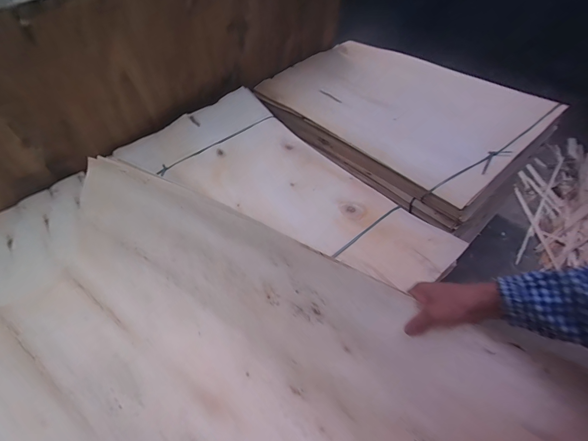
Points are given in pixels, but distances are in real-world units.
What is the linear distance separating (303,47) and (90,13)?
1039mm

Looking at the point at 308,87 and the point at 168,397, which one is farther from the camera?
the point at 308,87

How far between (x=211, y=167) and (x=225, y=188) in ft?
0.45

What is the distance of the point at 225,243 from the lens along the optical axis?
2.253 ft

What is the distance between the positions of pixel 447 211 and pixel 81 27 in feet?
4.59

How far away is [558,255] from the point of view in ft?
5.13

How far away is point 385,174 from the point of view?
1.19 m

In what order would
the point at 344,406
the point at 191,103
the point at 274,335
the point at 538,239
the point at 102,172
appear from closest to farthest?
1. the point at 344,406
2. the point at 274,335
3. the point at 102,172
4. the point at 191,103
5. the point at 538,239

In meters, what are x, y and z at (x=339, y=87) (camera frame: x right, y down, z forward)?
(0.230, -0.680, 1.467)

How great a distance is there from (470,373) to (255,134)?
1.20m

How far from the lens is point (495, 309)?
0.40 metres

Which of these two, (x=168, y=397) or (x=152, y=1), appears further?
(x=152, y=1)

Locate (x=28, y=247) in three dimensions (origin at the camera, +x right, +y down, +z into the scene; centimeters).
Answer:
(-97.2, 9.8, 103.5)

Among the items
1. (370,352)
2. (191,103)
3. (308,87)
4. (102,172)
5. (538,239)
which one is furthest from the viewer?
(538,239)

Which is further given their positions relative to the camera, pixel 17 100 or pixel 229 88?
pixel 229 88

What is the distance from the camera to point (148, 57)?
3.628 ft

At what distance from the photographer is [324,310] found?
552mm

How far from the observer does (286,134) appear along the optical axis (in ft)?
4.41

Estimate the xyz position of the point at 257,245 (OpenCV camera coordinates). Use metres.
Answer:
(-0.082, 0.055, 0.638)

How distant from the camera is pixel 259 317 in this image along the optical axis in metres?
0.65

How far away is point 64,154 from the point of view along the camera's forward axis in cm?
115.8

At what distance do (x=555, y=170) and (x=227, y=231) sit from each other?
2.58m

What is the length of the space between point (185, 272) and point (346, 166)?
2.859 ft
